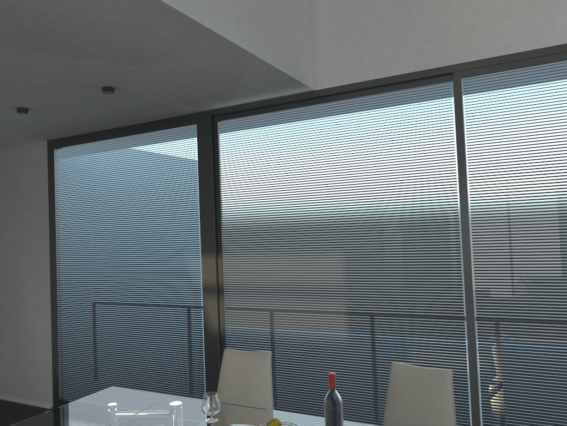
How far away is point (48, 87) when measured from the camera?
3.31 m

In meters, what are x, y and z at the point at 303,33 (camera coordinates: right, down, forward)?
(0.14, -1.28, 3.51)

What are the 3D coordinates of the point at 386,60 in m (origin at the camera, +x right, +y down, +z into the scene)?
(0.71, -1.05, 3.40)

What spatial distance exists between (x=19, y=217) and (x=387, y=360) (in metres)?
4.09

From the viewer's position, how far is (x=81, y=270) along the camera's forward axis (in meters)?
4.78

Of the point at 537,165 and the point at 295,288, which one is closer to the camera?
the point at 537,165

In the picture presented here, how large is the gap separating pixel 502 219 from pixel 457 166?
17.2 inches

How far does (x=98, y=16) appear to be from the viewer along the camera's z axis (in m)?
2.29

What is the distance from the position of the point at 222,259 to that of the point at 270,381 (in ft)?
4.49

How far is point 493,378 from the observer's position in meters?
3.05

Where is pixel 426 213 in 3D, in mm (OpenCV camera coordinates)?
(953, 6, 3282)

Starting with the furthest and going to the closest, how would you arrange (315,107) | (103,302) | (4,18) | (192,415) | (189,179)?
(103,302) → (189,179) → (315,107) → (192,415) → (4,18)

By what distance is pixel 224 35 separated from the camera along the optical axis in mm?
2601

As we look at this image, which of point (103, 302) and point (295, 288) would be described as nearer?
point (295, 288)

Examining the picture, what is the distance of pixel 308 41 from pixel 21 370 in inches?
174

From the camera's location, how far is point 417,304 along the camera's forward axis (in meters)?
3.30

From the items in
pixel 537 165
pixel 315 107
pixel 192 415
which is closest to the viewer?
pixel 192 415

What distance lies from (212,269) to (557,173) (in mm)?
2575

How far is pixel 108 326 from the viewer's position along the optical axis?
15.0 ft

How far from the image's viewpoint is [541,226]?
2942mm

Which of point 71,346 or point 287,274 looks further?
point 71,346

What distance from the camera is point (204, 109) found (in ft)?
13.3

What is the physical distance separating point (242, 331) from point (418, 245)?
1554 millimetres
